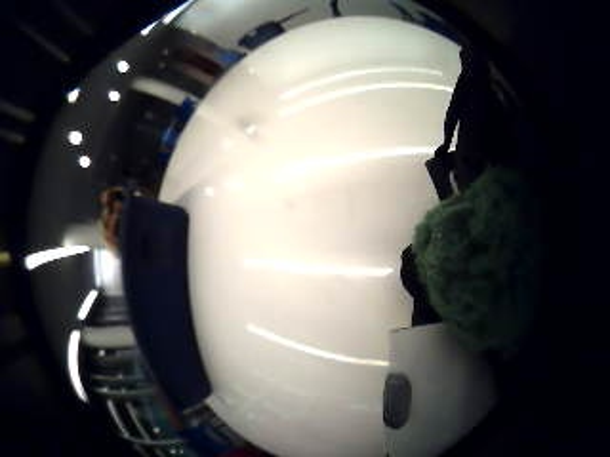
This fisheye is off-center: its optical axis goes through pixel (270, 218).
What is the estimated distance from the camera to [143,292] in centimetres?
14.1
